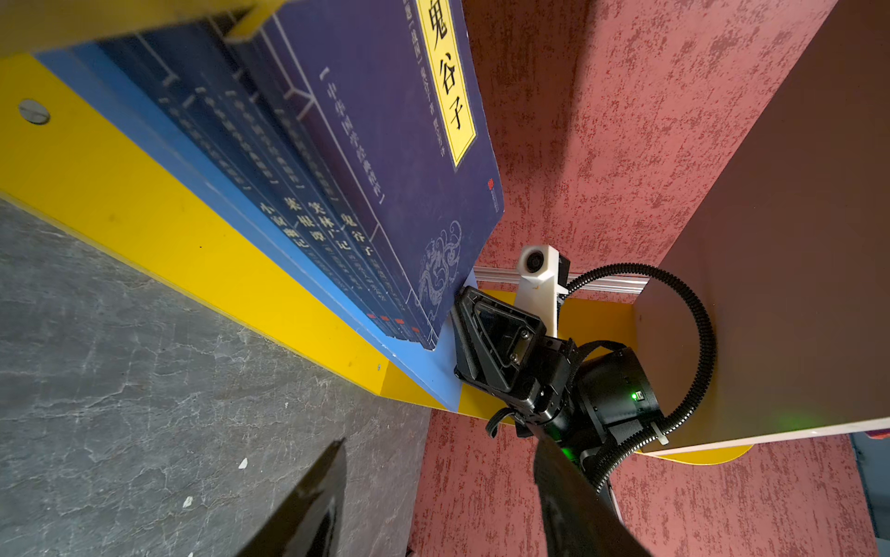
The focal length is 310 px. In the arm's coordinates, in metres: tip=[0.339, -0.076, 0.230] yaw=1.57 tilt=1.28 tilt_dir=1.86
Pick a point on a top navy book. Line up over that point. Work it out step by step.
Top navy book: at (372, 64)
Spot straight below the gripper: (14, 362)
Error right in the picture ≈ 0.022 m
Error up in the picture ≈ 0.112 m
Picture right, in the arm's axes = (cos(yaw), sin(yaw)) = (cos(1.57), sin(1.57)) = (0.001, 1.000)
Picture up, in the arm's axes = (-sin(yaw), cos(yaw)) = (-1.000, 0.001)
Move = error right × picture right + error up × picture up = 0.022 × (0.001, 1.000) + 0.112 × (-1.000, 0.001) = (-0.112, 0.022) m
Goal = tip + move = (0.339, -0.076) + (-0.112, 0.022) = (0.227, -0.054) m
Length of the move = √((-0.112)² + 0.022²) = 0.114 m
Lined up to begin with (within 0.02 m)? 0.114 ≥ 0.02, so no
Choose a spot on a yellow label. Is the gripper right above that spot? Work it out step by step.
Yellow label: at (440, 53)
Spot straight below the gripper: (14, 362)
Error right in the picture ≈ 0.063 m
Error up in the picture ≈ 0.131 m
Picture right, in the arm's axes = (cos(yaw), sin(yaw)) = (cos(1.57), sin(1.57)) = (0.001, 1.000)
Picture up, in the arm's axes = (-sin(yaw), cos(yaw)) = (-1.000, 0.001)
Move = error right × picture right + error up × picture up = 0.063 × (0.001, 1.000) + 0.131 × (-1.000, 0.001) = (-0.131, 0.063) m
Goal = tip + move = (0.339, -0.076) + (-0.131, 0.063) = (0.208, -0.013) m
Length of the move = √((-0.131)² + 0.063²) = 0.145 m
Lined up (within 0.02 m)? 0.145 ≥ 0.02, so no
